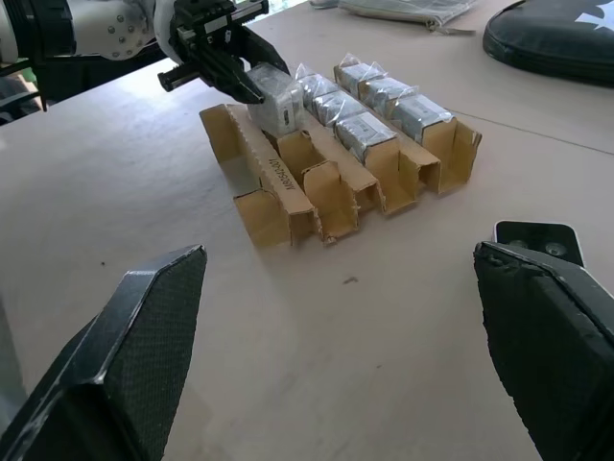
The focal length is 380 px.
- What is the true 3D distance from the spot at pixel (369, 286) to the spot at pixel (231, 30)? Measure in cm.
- That's roughly 22.5 centimeters.
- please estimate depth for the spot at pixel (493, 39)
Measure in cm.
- The spot at pixel (493, 39) sits about 38.8 centimeters away.
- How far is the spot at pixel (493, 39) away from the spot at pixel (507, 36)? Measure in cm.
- Around 1.5 centimeters.
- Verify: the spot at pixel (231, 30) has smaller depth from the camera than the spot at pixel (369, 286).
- No
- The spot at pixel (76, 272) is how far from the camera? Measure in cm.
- About 27.6 centimeters from the camera.
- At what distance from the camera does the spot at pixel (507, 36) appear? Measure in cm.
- It's roughly 37.5 centimeters from the lens.
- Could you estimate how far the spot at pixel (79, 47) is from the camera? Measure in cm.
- I'd say 31.1 centimeters.
